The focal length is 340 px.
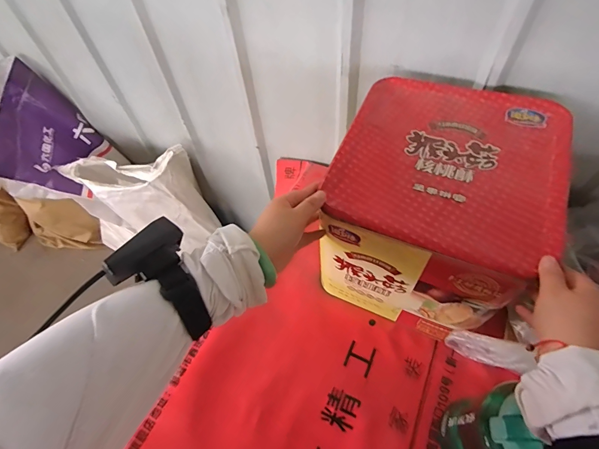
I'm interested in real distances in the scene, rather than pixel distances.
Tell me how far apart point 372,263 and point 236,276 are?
0.666ft

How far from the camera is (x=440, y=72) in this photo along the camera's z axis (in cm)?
52.8

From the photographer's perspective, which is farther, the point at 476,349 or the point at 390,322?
the point at 390,322

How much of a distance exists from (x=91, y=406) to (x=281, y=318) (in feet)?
1.276

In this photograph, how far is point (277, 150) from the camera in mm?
850

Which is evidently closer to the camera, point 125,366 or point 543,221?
point 125,366

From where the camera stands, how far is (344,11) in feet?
1.716

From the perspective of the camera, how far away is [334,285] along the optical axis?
1.909 feet

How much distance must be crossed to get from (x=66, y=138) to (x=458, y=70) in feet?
4.118

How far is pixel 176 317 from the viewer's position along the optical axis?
11.37 inches

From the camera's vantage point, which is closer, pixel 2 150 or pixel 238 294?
pixel 238 294

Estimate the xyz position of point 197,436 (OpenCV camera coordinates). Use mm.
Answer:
(-151, 317, 520)

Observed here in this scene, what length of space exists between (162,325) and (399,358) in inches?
16.45

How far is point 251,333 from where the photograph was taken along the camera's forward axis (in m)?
0.603

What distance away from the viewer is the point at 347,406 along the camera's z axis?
0.527m

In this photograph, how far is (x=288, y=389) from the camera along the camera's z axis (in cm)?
54.7

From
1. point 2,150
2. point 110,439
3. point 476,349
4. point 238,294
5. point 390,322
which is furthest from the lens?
point 2,150

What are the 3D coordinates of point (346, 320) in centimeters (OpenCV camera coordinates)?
(8.5, 16.9, 60.5)

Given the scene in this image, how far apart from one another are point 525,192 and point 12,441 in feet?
1.621

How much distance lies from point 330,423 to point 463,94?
521 millimetres

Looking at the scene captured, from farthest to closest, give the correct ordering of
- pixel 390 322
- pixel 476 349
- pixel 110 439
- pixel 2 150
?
pixel 2 150 > pixel 390 322 > pixel 476 349 > pixel 110 439

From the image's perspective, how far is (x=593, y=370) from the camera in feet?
0.765

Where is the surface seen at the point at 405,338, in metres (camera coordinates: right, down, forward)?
(0.181, 0.194, 0.578)
